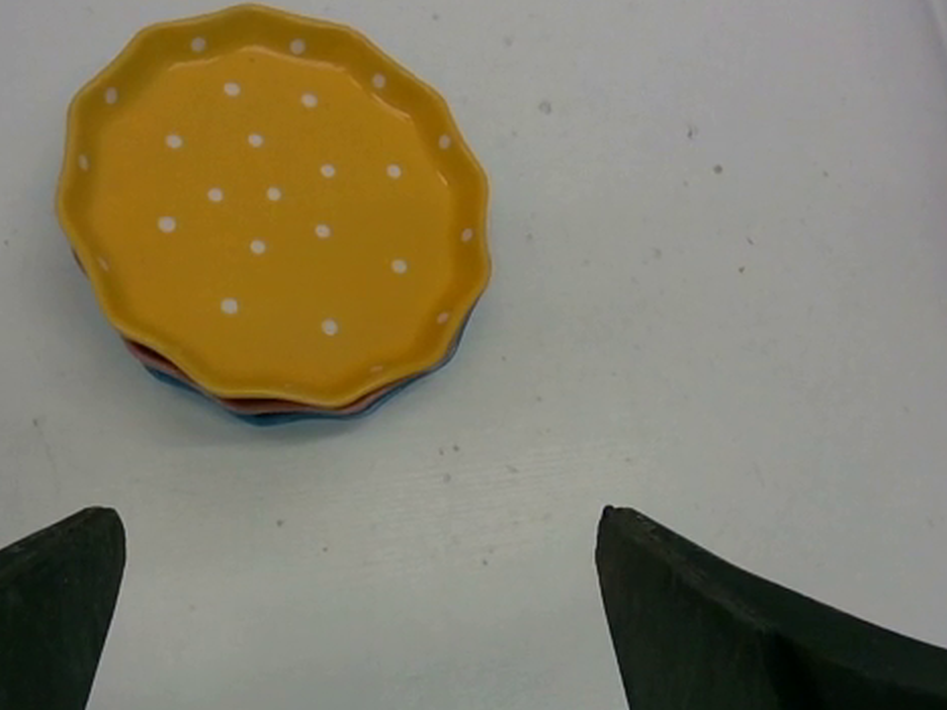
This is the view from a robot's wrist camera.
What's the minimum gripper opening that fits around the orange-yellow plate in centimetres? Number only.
19
